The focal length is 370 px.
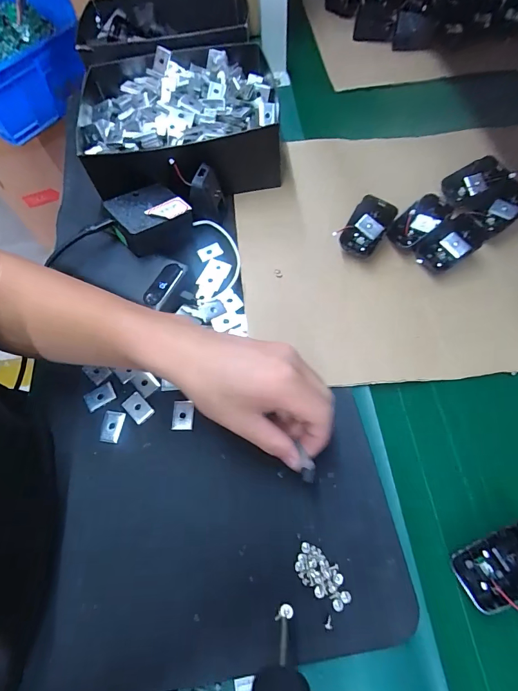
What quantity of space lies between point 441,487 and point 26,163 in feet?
4.01

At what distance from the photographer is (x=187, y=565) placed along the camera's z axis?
30.4 cm

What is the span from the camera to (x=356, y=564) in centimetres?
29.3

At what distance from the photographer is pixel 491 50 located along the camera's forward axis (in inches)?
23.64

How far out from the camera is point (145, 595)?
11.65 inches

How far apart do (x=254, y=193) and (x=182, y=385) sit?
1.066 feet

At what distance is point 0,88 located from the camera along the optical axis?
0.76 meters

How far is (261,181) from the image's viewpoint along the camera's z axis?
0.46 metres

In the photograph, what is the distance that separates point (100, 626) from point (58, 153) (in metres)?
1.13

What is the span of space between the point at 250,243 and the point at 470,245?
24.8cm

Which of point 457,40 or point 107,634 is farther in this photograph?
point 457,40

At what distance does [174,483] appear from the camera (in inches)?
13.12

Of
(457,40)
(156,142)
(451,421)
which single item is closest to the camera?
(451,421)

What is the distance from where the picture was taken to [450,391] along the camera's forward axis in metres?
0.36

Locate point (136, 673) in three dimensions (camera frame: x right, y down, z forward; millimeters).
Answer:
(-91, 244, 274)

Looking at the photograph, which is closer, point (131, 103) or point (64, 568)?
point (64, 568)

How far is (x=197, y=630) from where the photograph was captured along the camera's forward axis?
28.2 cm

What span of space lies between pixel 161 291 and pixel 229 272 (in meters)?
0.08

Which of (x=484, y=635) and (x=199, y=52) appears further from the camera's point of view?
(x=199, y=52)

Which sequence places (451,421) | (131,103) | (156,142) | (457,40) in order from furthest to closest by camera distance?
1. (457,40)
2. (131,103)
3. (156,142)
4. (451,421)

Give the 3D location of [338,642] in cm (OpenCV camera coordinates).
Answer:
(5.9, 22.1, 27.4)

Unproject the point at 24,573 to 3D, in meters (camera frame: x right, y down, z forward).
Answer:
(-0.166, 0.162, 0.262)

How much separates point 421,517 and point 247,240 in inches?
13.77
